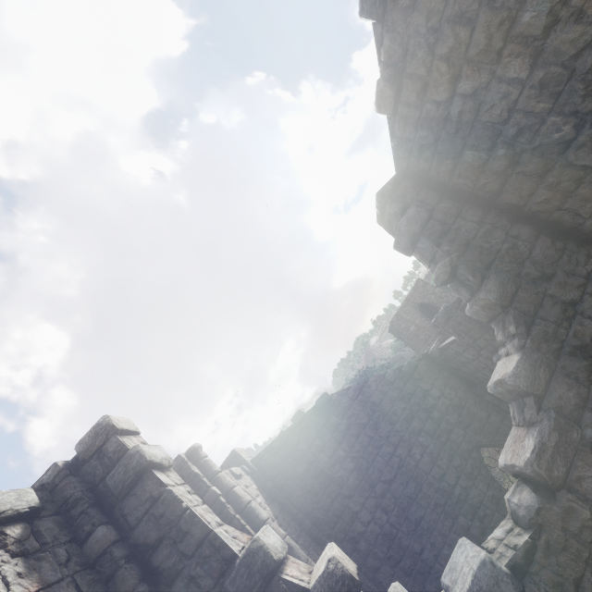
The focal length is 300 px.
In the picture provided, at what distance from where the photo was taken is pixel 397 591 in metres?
3.96

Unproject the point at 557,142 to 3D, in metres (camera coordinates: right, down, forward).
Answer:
(4.06, -2.38, 4.59)

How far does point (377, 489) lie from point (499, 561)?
30.0 ft

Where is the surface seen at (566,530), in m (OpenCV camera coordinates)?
(3.32, 2.88, 3.63)

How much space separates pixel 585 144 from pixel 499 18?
87.1 inches

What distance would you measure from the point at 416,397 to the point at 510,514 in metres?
9.34

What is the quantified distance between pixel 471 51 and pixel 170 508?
322 inches

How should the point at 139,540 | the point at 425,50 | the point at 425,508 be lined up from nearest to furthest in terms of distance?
the point at 139,540, the point at 425,50, the point at 425,508

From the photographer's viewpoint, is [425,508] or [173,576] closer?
[173,576]

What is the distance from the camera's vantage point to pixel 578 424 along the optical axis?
13.5ft

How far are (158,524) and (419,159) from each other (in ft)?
26.3

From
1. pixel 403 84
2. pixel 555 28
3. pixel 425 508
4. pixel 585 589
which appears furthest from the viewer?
pixel 425 508

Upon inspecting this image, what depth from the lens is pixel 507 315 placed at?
513 cm

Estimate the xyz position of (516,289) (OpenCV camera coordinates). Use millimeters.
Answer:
(3834, -121, 5145)

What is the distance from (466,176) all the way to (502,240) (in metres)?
1.46

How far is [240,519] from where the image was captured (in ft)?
25.0

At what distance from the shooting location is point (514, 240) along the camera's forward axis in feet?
18.5

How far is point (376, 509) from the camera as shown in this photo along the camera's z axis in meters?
11.4

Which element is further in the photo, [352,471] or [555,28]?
[352,471]

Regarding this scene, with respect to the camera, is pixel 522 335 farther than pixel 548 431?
Yes

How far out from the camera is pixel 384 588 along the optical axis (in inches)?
409

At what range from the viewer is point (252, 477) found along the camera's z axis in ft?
40.2

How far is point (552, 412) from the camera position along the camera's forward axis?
421 cm
